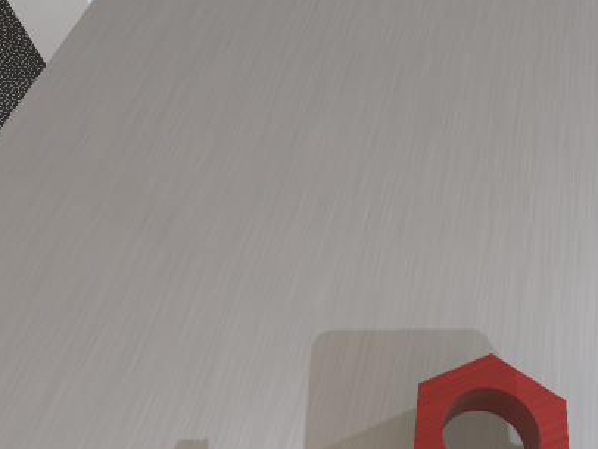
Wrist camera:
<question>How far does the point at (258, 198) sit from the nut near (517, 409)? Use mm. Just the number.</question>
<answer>120</answer>
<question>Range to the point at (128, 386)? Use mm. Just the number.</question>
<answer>199</answer>
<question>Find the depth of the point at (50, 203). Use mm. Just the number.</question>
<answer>247</answer>
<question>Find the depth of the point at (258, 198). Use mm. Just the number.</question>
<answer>236</answer>
